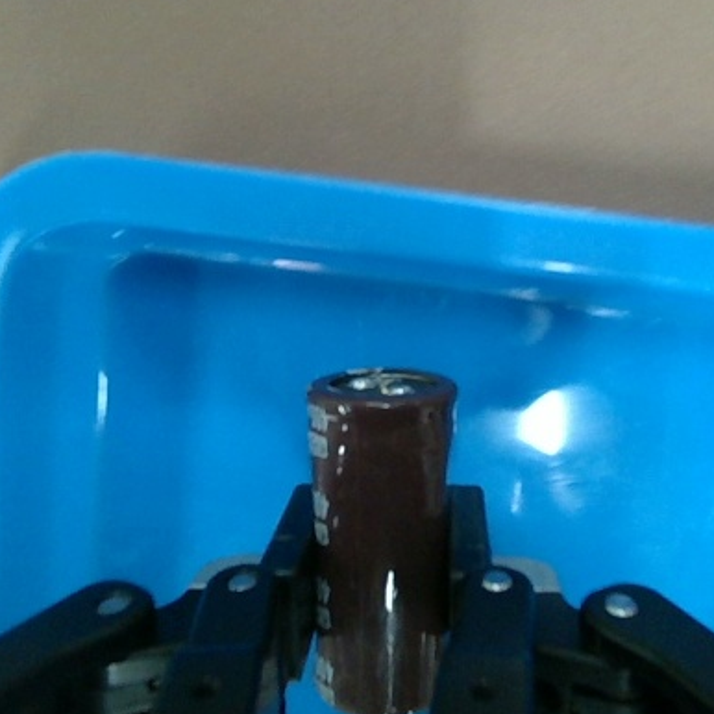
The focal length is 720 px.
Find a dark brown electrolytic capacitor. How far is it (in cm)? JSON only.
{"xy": [381, 422], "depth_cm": 12.8}
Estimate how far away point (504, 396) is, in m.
0.18
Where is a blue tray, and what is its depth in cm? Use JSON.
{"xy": [139, 311], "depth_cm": 18.0}
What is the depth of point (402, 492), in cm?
13.0
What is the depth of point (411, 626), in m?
0.13
